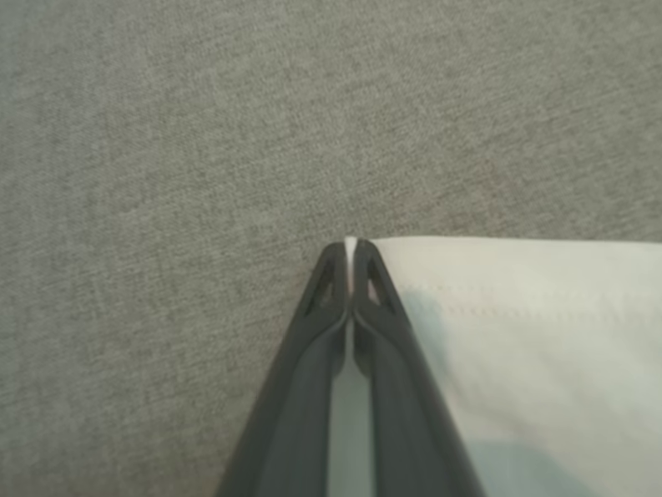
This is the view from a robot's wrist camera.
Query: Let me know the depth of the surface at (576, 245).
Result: ~9.1 centimeters.
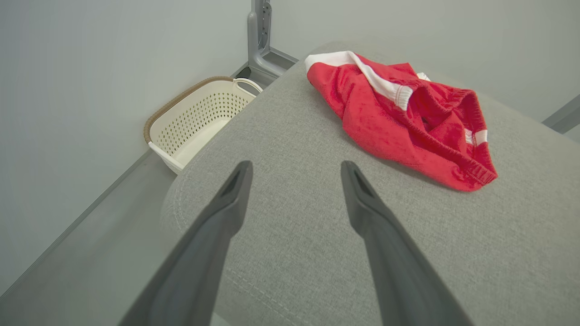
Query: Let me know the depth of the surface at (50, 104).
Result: ~31.8 centimeters.
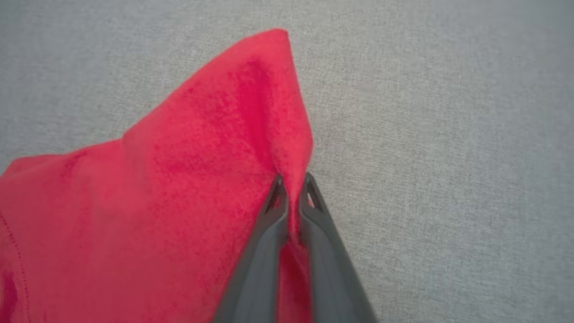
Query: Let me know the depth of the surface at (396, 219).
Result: ~15.4 centimeters.
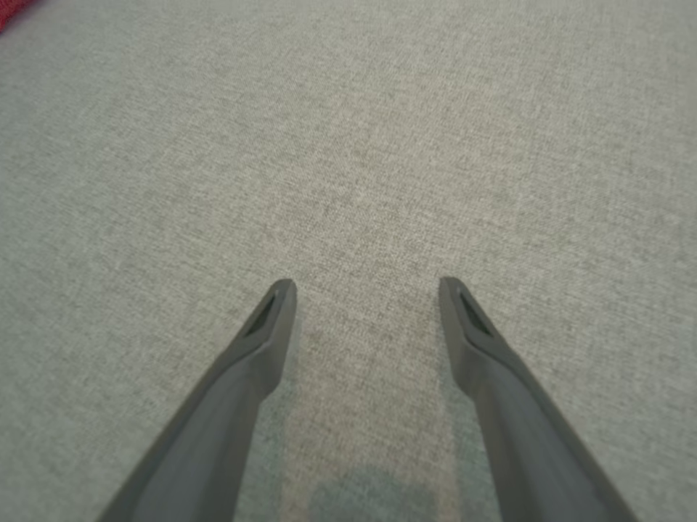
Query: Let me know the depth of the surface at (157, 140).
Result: ~15.3 centimeters.
